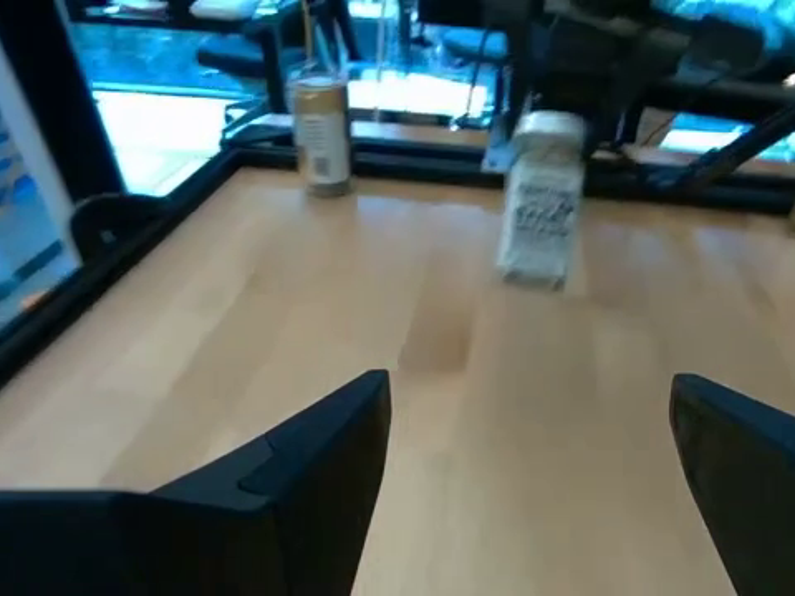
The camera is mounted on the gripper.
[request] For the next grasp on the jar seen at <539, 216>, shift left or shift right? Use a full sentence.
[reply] The side of the gripper that the jar seen at <539, 216> is on is the right.
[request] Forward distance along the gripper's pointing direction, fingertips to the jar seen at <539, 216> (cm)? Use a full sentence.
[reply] Along the gripper's pointing direction, the jar seen at <539, 216> lies ahead of the fingertips by 21.6 cm.
